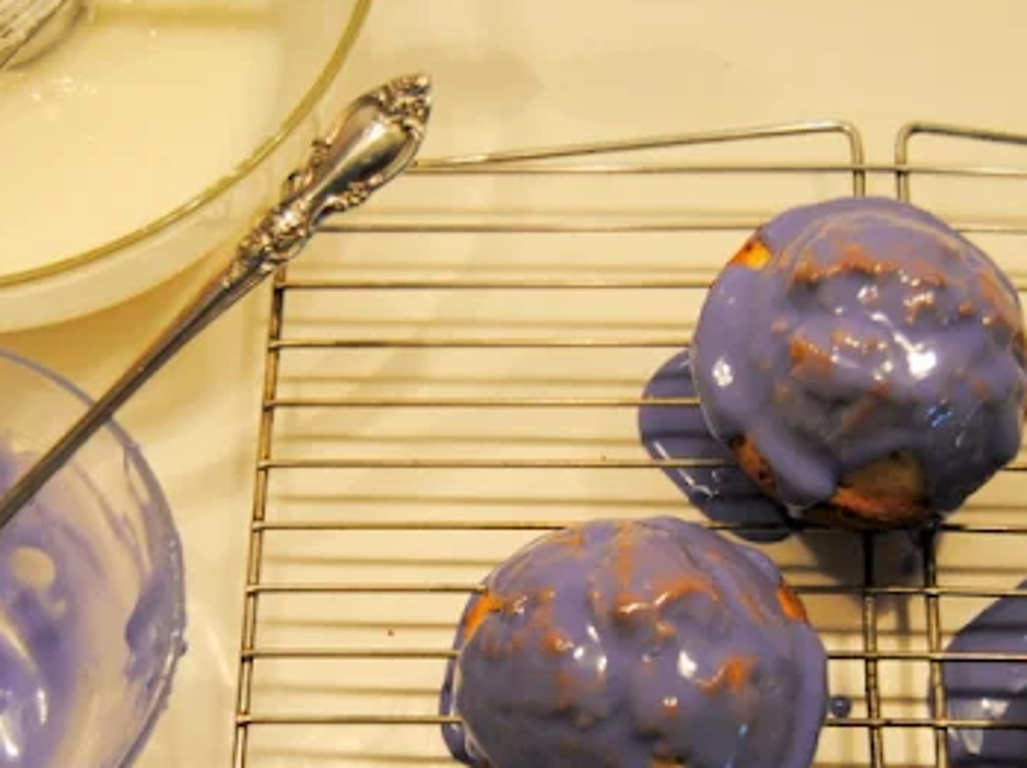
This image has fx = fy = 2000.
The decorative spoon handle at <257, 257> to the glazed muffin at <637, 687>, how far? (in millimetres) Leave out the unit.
99

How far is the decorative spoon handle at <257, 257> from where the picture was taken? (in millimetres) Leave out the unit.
347

